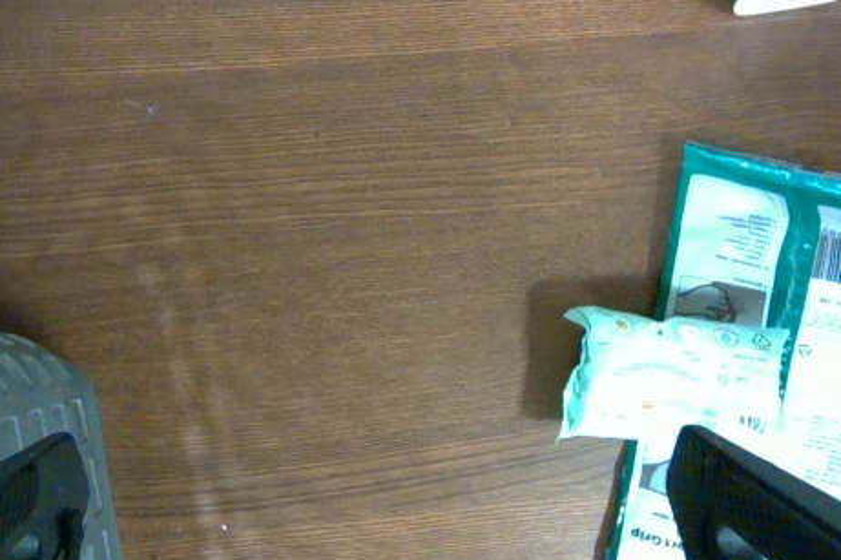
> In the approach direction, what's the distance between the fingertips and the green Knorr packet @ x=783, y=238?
25.4 centimetres forward.
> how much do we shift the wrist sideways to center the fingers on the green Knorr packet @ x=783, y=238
Approximately 24.4 centimetres right.
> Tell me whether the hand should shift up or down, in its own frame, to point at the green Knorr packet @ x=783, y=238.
Go down.
